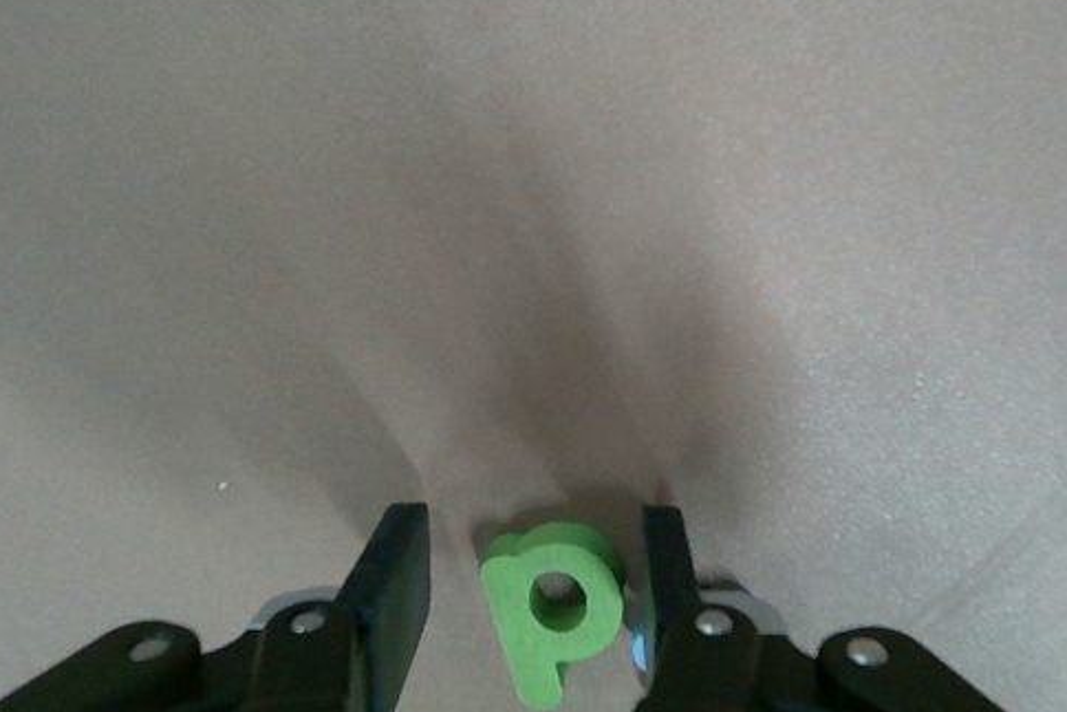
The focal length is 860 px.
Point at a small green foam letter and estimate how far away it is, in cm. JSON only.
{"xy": [545, 633], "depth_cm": 15.3}
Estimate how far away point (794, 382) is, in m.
0.15
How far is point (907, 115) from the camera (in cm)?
13.9
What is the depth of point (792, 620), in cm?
15.7
